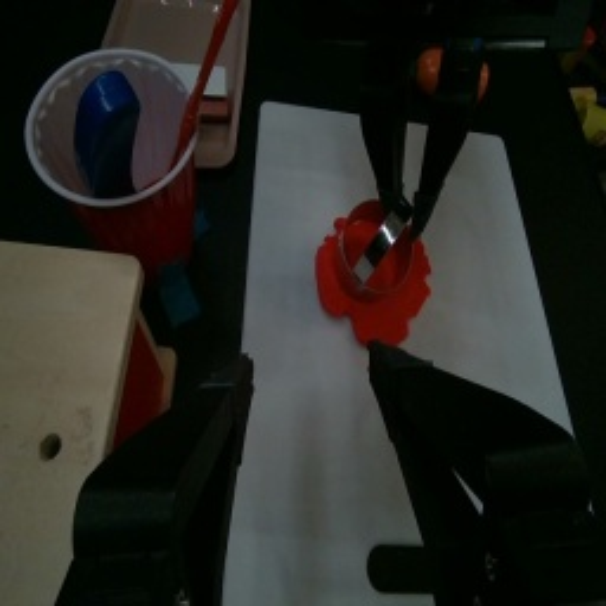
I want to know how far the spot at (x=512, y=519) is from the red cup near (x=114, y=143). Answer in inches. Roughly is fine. They're about 8 inches apart.
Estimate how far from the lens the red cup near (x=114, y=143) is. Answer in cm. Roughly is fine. Depth: 19 centimetres.
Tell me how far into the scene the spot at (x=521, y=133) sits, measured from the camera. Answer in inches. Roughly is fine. Approximately 18 inches.
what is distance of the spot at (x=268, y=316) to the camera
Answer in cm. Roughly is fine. Looks like 33 centimetres.
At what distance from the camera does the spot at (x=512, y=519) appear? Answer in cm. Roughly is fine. Roughly 7 centimetres from the viewpoint.
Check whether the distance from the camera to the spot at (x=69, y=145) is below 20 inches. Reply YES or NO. YES
